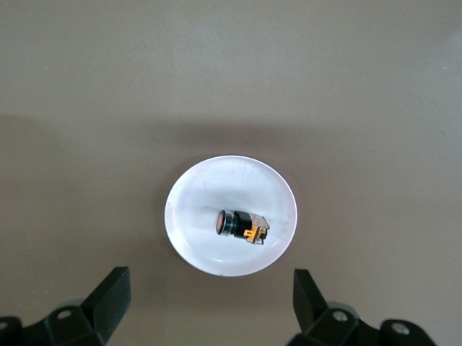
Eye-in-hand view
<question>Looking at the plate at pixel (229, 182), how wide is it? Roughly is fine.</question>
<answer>approx. 186 millimetres</answer>
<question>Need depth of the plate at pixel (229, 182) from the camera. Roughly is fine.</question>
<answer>approx. 393 millimetres</answer>
